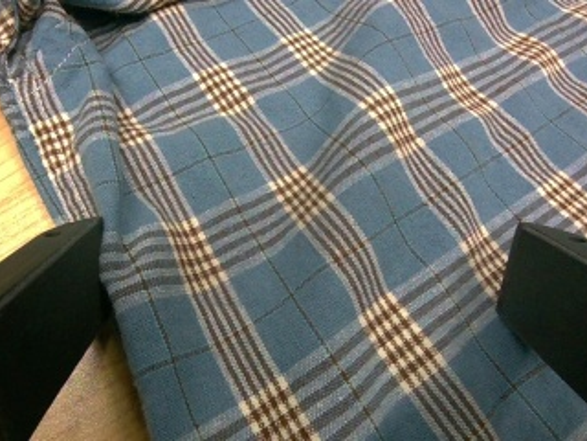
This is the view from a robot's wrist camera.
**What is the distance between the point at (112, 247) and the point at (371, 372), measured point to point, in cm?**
roughly 6.6 cm

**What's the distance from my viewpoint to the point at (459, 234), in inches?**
roughly 4.0 in

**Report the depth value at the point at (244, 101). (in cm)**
roughly 11.8 cm

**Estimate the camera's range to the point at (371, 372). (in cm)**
roughly 8.7 cm

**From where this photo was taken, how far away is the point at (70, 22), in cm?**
roughly 11.8 cm

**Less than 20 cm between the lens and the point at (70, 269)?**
yes

